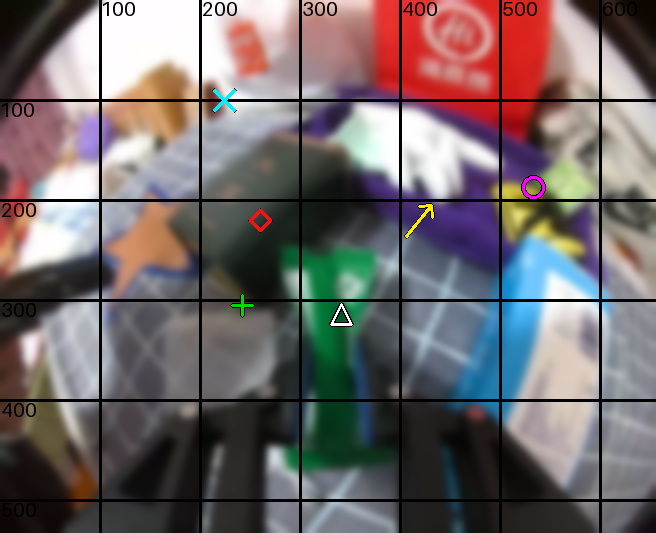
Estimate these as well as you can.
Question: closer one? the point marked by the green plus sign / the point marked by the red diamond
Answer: the point marked by the red diamond

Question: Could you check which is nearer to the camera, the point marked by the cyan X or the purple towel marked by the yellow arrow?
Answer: the purple towel marked by the yellow arrow

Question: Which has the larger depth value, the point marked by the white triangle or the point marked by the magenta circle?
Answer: the point marked by the magenta circle

